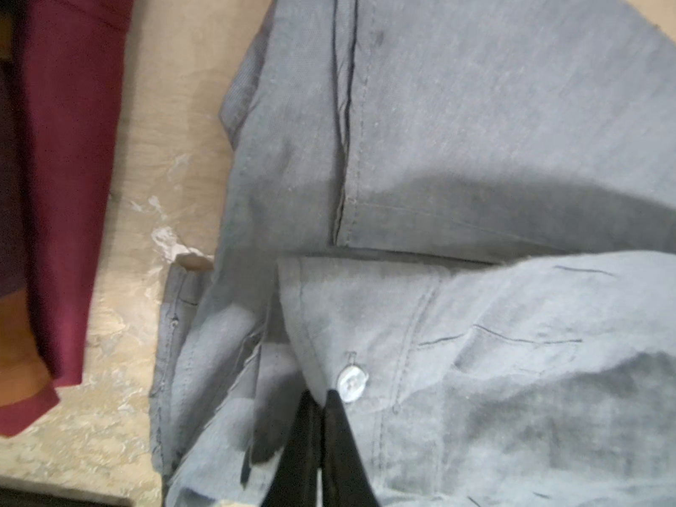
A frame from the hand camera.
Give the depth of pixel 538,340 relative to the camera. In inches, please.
5.5
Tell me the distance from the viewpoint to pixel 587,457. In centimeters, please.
16.2
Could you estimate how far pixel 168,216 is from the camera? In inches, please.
4.1
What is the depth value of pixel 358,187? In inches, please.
4.4
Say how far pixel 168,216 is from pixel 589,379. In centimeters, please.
21.1
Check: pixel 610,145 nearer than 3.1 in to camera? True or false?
False.
